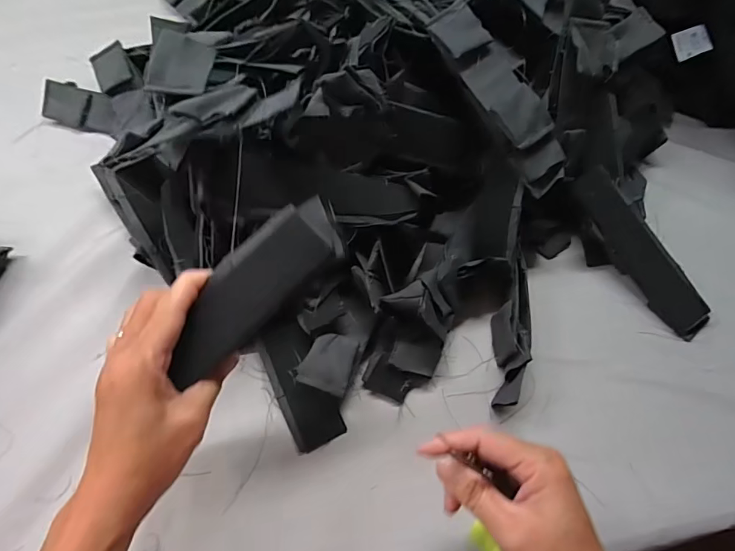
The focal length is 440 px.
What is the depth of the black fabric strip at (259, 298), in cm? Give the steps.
Edge pixels: (168, 373), (335, 221)
Physical size ≈ 14.6 cm
Size in the image = √((335 - 168)² + (373 - 221)²) = 226 px
Depth = focal length × physical size / size in the image = 440 × 14.6 / 226 = 28.4 cm
